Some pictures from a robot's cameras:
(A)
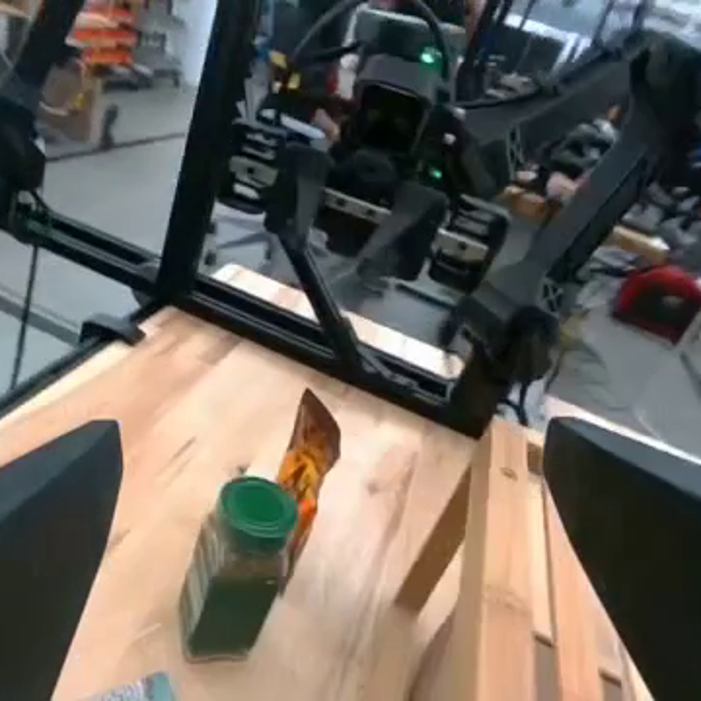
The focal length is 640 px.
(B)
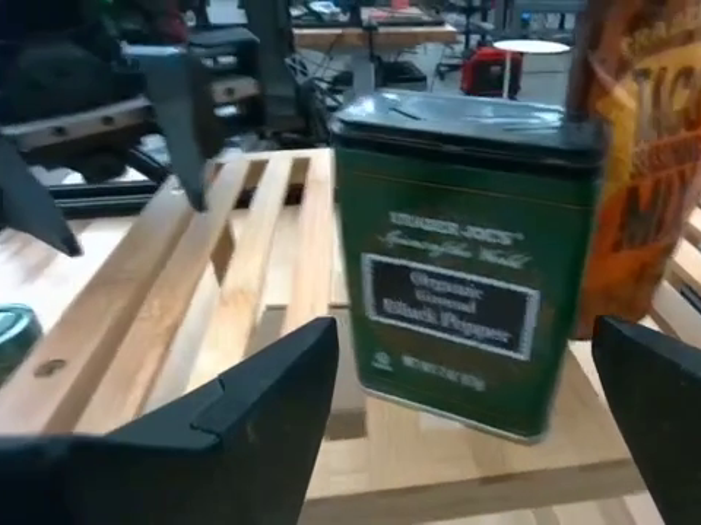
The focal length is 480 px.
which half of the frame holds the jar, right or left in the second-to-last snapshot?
left
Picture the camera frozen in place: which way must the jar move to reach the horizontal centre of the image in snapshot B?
right
